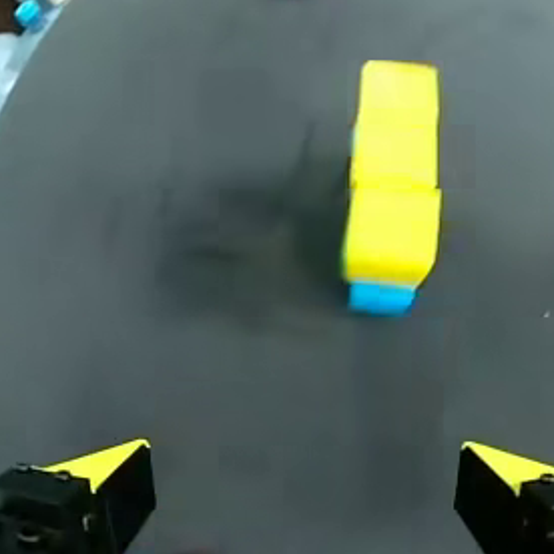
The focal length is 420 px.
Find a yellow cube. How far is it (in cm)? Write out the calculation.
Pixel: (392, 229)
Opposite edges: (386, 284), (397, 189)
Size in pixels = √((397 − 386)² + (284 − 189)²) = 96 px
True size ≈ 3.5 cm
Distance from the camera = focal length × true size ÷ size in pixels = 420 × 3.5 ÷ 96 = 15.3 cm
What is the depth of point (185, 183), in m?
0.26
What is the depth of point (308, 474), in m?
0.21
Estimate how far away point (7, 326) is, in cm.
24.6
